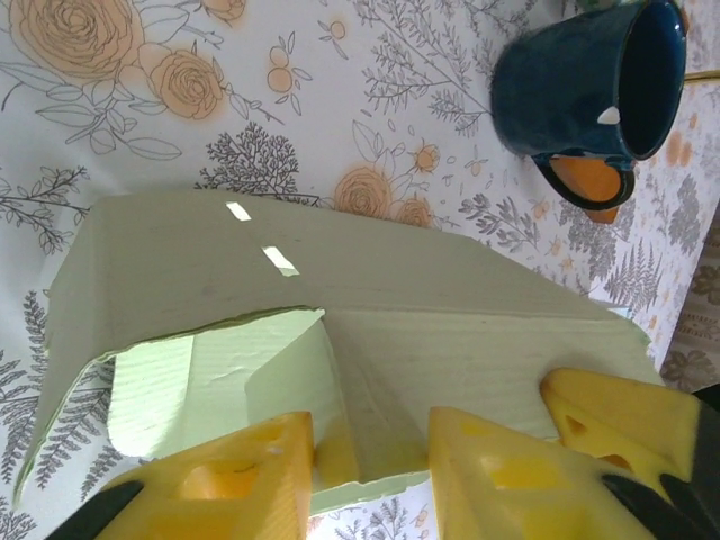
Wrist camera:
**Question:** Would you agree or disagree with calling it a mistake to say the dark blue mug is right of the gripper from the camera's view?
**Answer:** Disagree

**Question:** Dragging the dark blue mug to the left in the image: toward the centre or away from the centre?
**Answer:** Toward the centre

